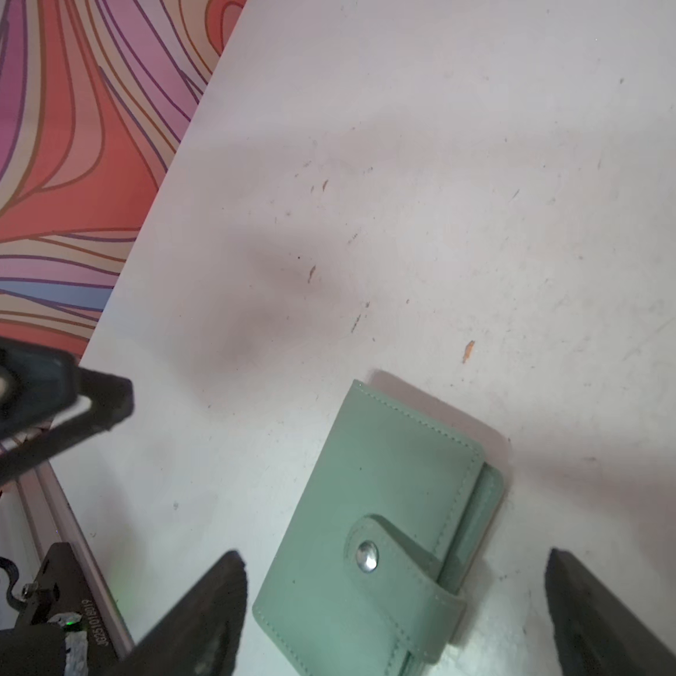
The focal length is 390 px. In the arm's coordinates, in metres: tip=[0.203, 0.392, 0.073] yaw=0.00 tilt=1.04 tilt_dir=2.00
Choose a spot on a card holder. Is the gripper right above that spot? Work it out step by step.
Card holder: pixel (387, 484)
Going straight down, the gripper lands at: (484, 561)
Error right in the picture ≈ -0.031 m
Error up in the picture ≈ 0.025 m
Picture right, in the arm's axes = (cos(yaw), sin(yaw)) = (cos(0.00), sin(0.00)) = (1.000, 0.000)
Picture up, in the arm's axes = (-sin(yaw), cos(yaw)) = (0.000, 1.000)
Move = error right × picture right + error up × picture up = -0.031 × (1.000, 0.000) + 0.025 × (0.000, 1.000) = (-0.031, 0.025) m
New position = tip + move = (0.203, 0.392) + (-0.031, 0.025) = (0.172, 0.417) m
Distance to move = √((-0.031)² + 0.025²) = 0.040 m
Lined up (within 0.02 m)? 0.040 ≥ 0.02, so no
